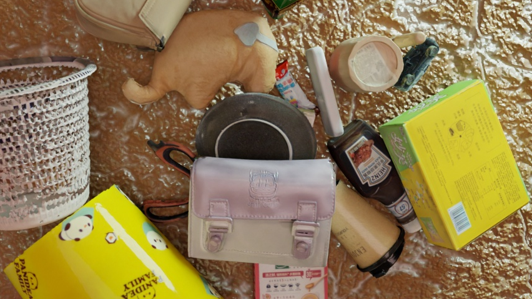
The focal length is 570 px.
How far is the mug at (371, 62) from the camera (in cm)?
83.0
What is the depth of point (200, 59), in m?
0.777
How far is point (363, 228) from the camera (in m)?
0.825
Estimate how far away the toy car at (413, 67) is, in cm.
86.9
